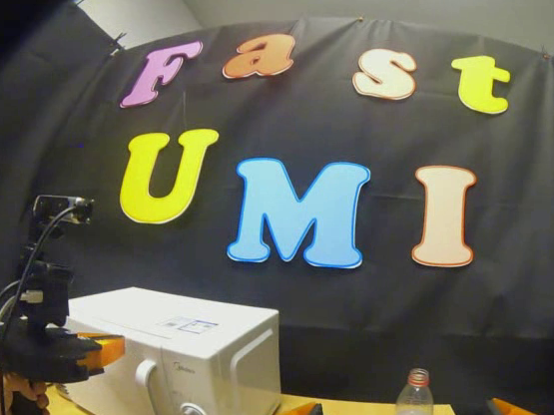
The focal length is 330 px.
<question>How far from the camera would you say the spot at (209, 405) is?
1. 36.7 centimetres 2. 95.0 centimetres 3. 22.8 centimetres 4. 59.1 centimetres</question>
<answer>1. 36.7 centimetres</answer>
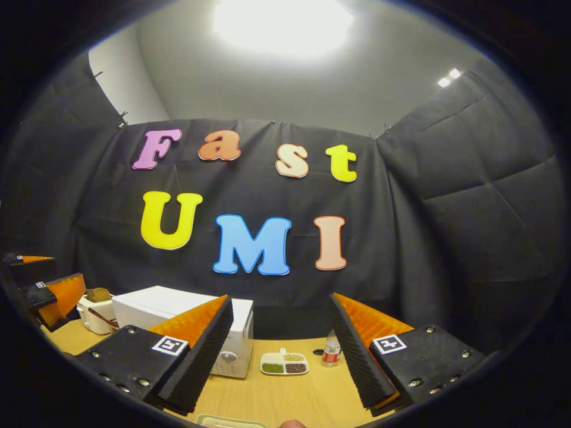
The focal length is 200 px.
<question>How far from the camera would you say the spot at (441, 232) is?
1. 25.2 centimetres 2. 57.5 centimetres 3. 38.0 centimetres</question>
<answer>2. 57.5 centimetres</answer>
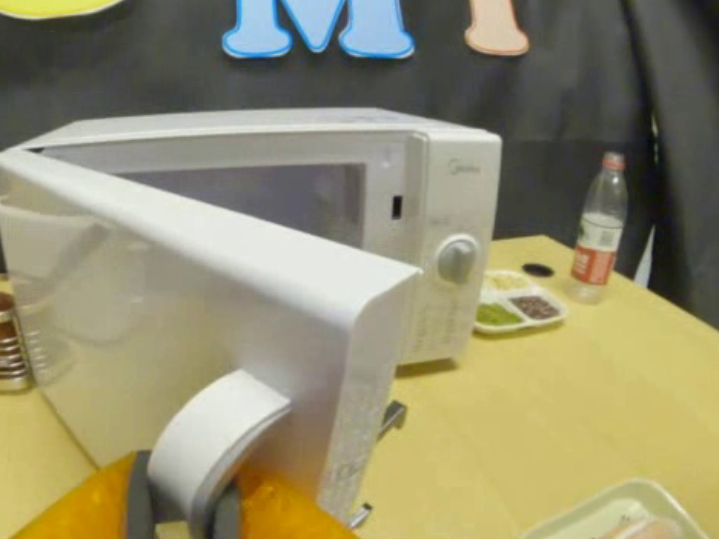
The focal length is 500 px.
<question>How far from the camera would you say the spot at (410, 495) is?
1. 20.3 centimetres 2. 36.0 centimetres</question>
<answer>2. 36.0 centimetres</answer>
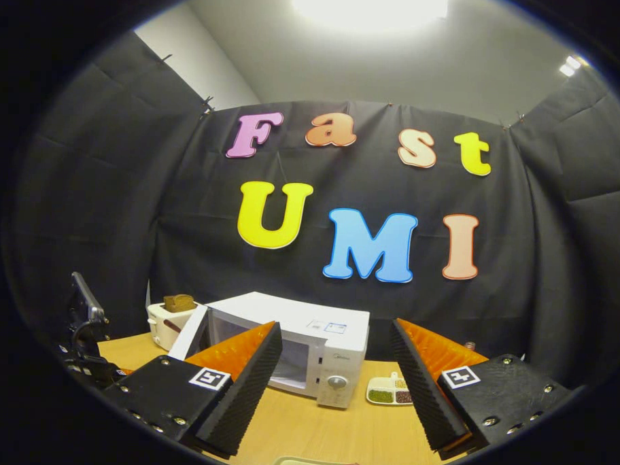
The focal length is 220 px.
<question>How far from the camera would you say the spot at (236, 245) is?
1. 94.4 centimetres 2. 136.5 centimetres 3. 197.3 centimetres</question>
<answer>1. 94.4 centimetres</answer>
